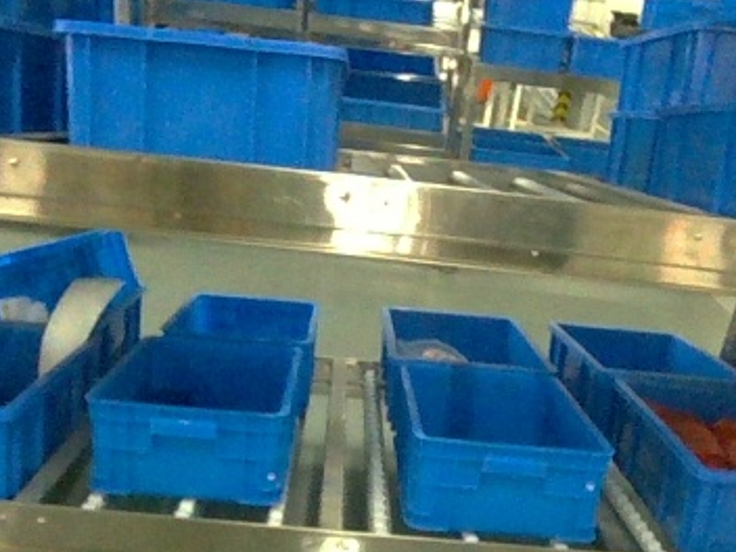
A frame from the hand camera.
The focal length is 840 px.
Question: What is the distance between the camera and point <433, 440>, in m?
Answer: About 1.338 meters.

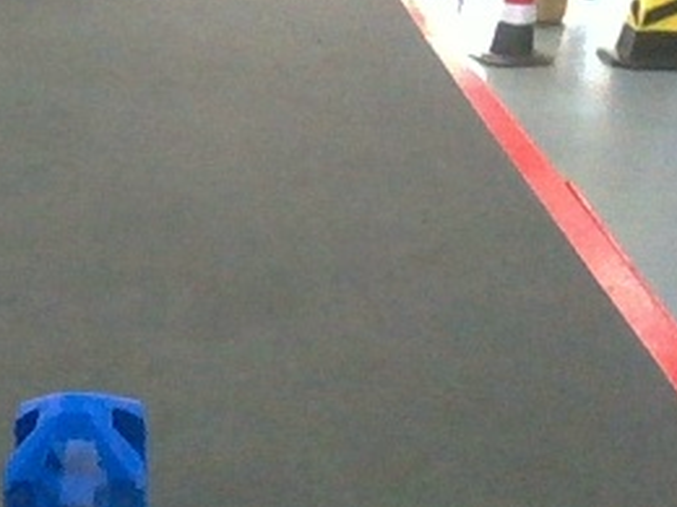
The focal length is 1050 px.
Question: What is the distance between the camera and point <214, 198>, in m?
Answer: About 0.762 meters.

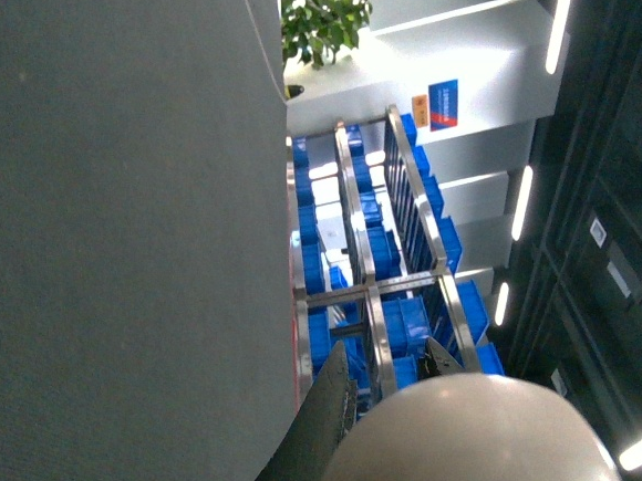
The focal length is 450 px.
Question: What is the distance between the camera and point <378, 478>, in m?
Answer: About 0.068 meters.

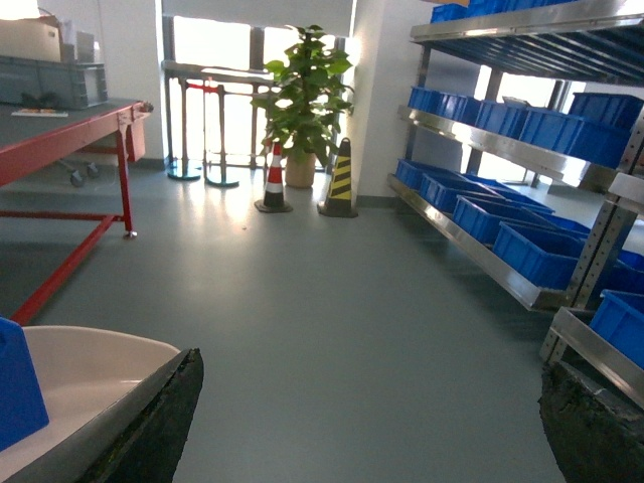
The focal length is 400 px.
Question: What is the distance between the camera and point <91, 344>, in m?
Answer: About 0.309 meters.

